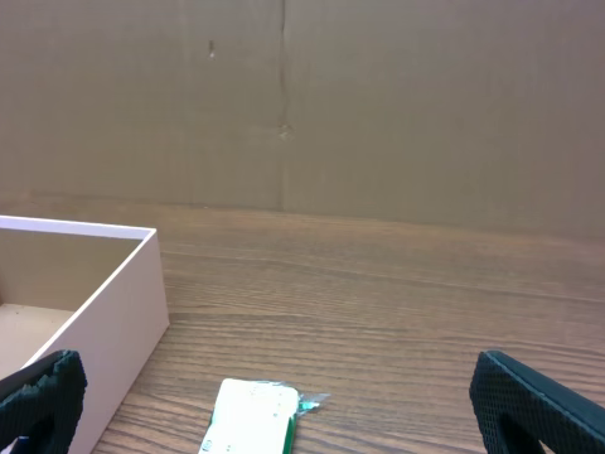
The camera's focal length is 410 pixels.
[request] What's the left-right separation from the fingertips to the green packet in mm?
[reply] left by 9 mm
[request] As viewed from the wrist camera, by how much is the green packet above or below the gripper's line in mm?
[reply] down by 160 mm
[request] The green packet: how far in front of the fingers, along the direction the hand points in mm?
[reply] approx. 131 mm
